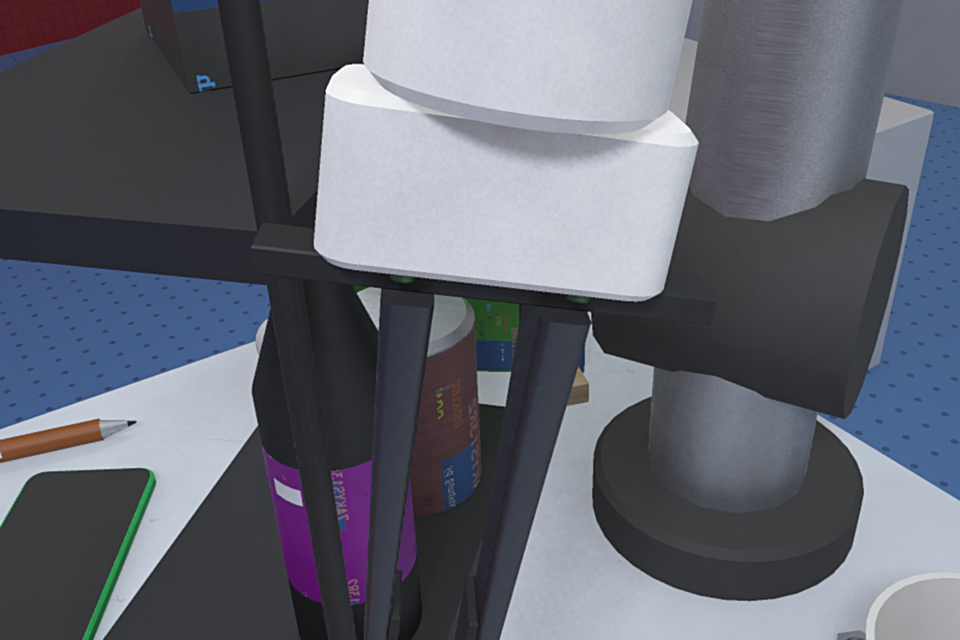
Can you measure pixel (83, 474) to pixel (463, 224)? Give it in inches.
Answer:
18.6 inches
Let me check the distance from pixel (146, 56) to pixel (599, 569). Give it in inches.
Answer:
12.9 inches
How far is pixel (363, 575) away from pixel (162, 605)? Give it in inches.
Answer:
5.0 inches
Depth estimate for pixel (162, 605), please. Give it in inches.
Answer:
18.6 inches
